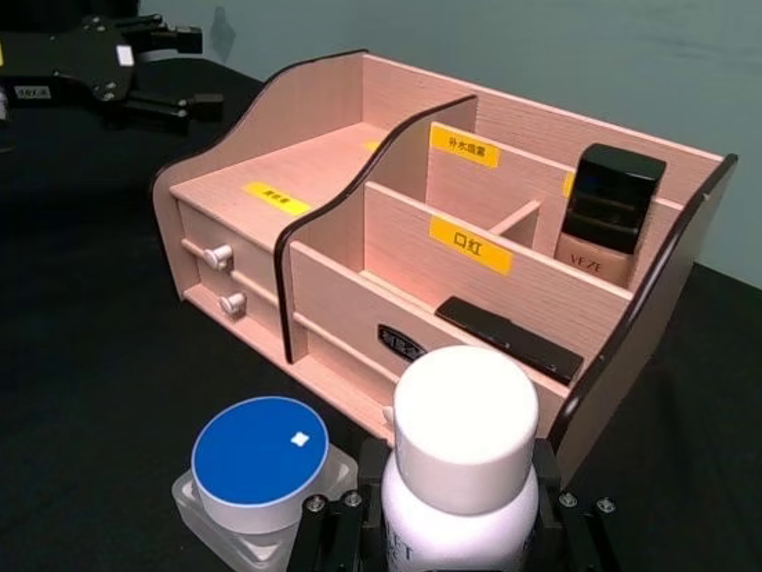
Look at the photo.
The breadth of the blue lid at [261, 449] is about 53 millimeters.
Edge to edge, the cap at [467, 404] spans 30 millimeters.
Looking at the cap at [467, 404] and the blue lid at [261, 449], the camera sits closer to the cap.
